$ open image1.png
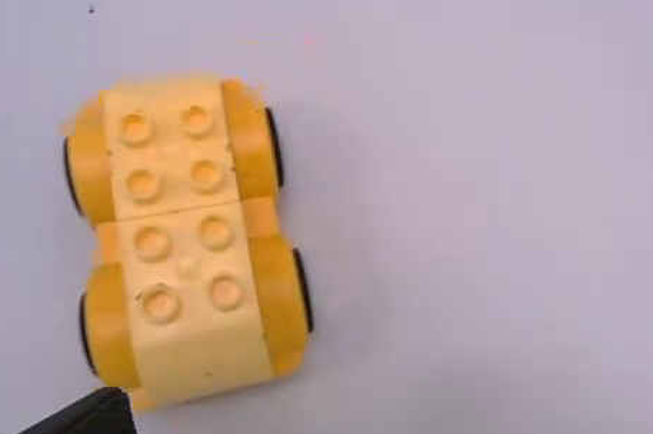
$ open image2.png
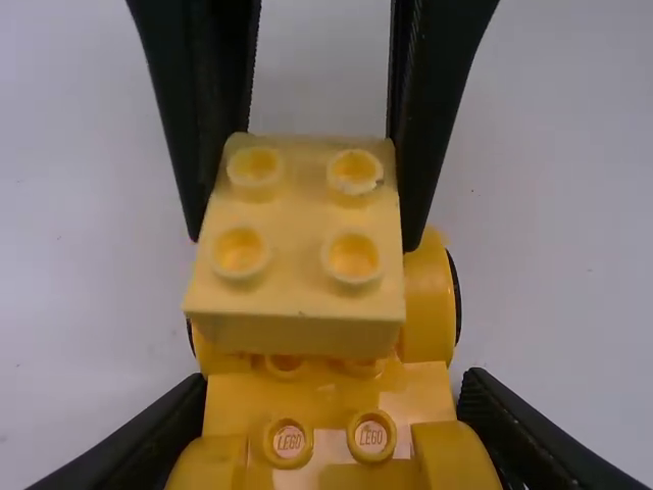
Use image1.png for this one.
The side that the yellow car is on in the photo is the left.
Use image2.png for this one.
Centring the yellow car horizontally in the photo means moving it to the left.
